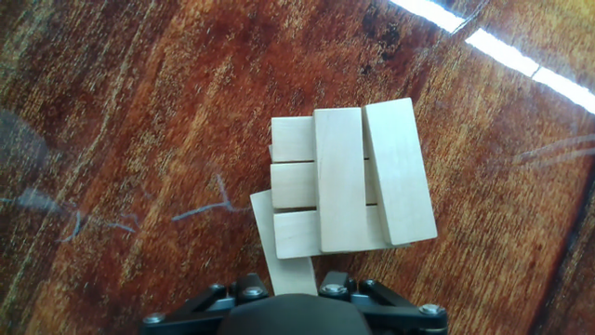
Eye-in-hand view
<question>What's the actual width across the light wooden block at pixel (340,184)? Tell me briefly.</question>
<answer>Roughly 0.025 m.</answer>
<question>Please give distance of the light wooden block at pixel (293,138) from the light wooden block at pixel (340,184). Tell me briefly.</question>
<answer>0.038 m or so.</answer>
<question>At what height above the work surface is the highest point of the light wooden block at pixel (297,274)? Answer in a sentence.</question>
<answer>Its top is 0.071 m up.</answer>
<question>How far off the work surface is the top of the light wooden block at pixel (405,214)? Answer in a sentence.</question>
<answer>It reaches 0.103 m.</answer>
